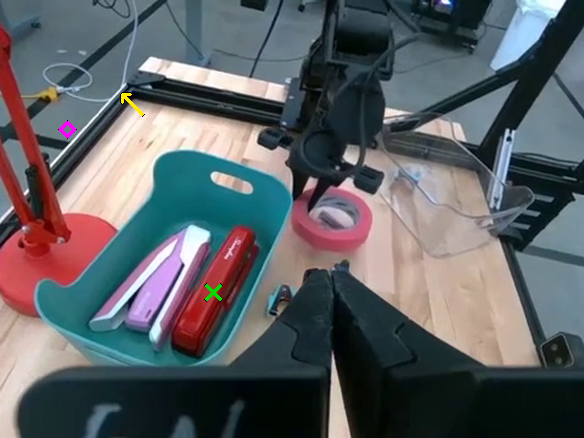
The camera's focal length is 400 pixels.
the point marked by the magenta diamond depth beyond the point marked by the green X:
157.6 centimeters
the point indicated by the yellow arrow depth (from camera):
77.3 centimeters
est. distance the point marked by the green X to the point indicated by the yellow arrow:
52.0 centimeters
